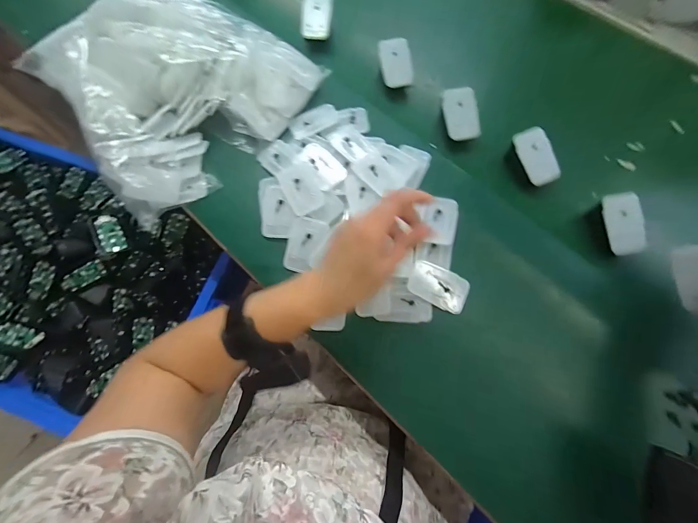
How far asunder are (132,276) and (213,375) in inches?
13.90

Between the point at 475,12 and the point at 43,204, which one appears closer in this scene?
the point at 43,204

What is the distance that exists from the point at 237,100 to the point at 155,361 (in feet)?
1.090

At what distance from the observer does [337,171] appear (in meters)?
0.400

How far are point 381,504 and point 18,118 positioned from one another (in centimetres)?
177.1

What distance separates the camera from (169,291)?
0.526 m

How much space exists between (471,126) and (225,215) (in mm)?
381

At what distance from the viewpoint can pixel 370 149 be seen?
41.6cm

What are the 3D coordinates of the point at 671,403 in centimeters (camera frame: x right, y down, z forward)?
(34.7, 15.3, 33.1)

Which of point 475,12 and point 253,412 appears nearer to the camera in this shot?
point 253,412

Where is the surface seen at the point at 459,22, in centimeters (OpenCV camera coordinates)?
(23.1, -49.9, 64.2)

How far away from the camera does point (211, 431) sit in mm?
427

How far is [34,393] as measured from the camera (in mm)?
461

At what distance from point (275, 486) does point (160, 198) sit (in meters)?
0.357

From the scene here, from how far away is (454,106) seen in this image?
41.3 cm

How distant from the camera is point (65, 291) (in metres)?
0.498

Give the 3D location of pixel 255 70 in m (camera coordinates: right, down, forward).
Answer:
(-0.121, -0.250, 0.401)

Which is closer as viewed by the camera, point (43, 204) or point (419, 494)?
point (419, 494)

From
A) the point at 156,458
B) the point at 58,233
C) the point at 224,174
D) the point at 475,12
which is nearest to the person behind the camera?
the point at 156,458

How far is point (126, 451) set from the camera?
193 millimetres

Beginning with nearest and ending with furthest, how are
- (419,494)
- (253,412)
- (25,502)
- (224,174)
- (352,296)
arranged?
(25,502) → (352,296) → (419,494) → (253,412) → (224,174)

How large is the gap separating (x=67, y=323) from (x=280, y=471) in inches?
18.26

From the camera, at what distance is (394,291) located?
369mm
